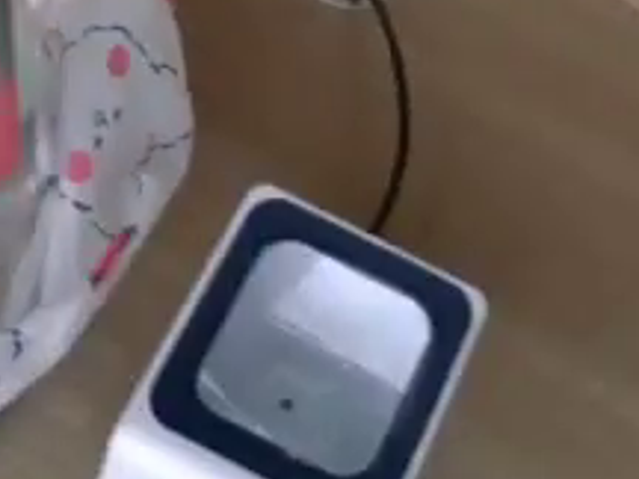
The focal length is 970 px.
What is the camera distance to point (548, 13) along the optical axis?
20.71 inches

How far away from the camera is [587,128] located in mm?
492

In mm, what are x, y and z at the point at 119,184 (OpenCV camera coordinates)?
(-73, -20, 349)

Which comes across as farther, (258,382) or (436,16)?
(436,16)

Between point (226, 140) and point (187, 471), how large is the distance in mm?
177

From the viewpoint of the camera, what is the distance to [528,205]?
458mm

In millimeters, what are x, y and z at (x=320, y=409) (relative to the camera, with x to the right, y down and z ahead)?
(0, 56, 318)

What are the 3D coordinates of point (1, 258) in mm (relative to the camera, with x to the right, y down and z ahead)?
(-124, 8, 370)

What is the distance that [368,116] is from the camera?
1.504ft

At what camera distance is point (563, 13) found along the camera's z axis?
1.741ft

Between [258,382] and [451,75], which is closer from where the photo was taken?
[258,382]

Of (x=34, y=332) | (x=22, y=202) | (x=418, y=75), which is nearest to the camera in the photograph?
(x=34, y=332)

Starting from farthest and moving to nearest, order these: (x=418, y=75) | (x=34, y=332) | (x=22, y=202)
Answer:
(x=418, y=75) > (x=22, y=202) > (x=34, y=332)

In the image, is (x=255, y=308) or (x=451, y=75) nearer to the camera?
(x=255, y=308)

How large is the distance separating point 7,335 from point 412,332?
0.135 metres

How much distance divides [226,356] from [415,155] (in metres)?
0.175

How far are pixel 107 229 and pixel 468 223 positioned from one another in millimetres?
177

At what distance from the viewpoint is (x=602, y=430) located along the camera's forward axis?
40.7 cm

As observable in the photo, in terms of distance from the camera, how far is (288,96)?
0.456m

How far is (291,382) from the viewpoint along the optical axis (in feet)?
1.049

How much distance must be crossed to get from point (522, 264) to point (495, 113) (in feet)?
0.277

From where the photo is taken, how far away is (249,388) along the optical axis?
1.037 ft

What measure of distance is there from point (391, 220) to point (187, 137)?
10.4 cm
